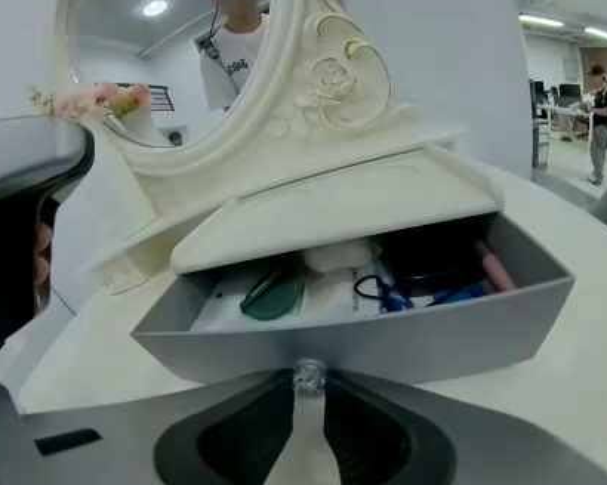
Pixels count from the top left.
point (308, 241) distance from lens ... 14.0 centimetres
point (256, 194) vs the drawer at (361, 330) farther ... point (256, 194)
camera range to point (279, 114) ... 34.3 centimetres
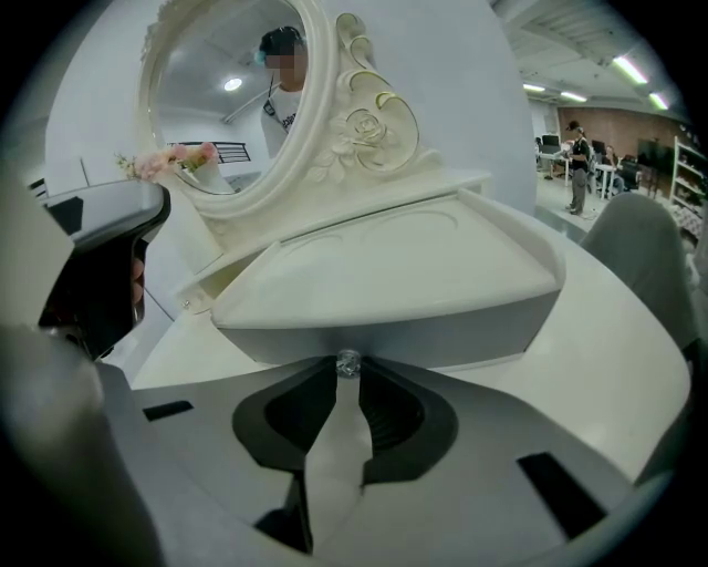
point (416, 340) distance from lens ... 8.4 centimetres
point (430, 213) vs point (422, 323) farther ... point (430, 213)
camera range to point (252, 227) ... 34.4 centimetres
